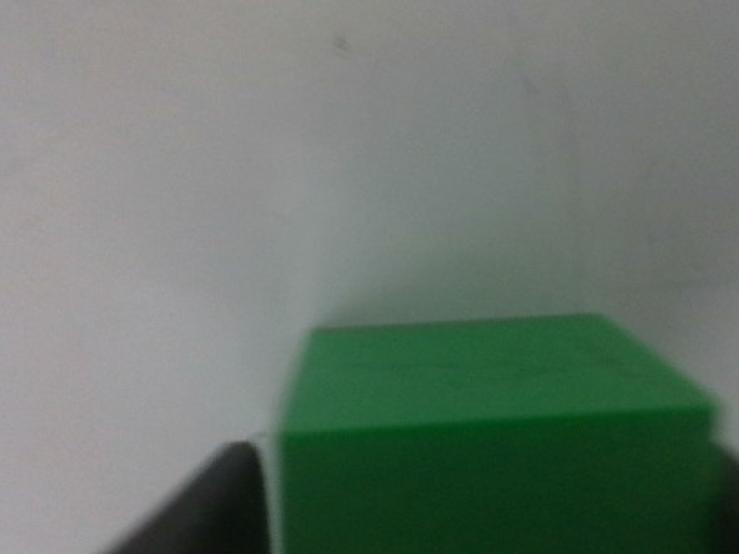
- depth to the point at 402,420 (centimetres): 9.6
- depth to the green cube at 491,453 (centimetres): 9.5
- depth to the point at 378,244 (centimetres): 13.6
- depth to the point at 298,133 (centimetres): 13.3
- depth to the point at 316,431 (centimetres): 9.4
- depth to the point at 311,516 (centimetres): 9.6
